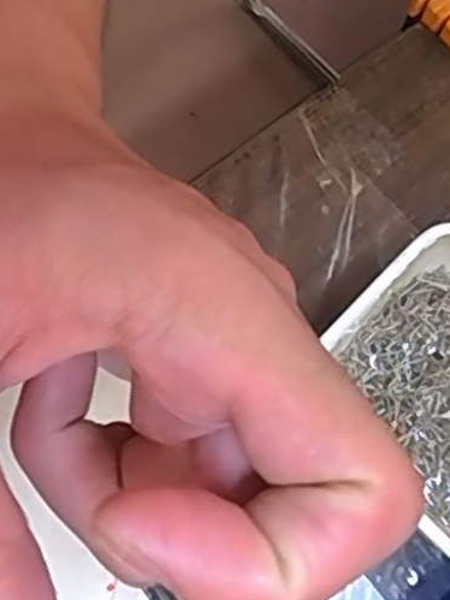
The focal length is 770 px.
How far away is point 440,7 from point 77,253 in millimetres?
238

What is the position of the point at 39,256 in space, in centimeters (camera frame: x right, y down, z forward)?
(-2.7, -0.6, 11.1)

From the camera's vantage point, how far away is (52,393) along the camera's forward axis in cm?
13.9

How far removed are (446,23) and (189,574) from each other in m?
0.25

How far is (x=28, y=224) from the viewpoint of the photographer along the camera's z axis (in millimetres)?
112

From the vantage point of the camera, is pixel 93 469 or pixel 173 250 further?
pixel 93 469

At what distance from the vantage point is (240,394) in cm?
10.8

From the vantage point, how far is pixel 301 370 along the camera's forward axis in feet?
0.35

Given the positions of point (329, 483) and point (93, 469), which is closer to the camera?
point (329, 483)

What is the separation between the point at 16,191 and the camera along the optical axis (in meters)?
0.11

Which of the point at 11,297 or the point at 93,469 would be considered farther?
the point at 93,469

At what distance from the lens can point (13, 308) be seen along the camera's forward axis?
0.389 ft

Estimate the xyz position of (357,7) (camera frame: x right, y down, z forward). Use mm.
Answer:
(193, -423, 1065)

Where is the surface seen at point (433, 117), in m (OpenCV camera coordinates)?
(0.080, -0.070, 0.286)

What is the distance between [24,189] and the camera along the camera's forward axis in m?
0.11

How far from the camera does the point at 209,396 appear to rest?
110mm

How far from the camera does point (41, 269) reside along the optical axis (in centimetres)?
11.1

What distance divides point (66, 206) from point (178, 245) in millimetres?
18

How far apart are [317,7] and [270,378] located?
1.12 meters
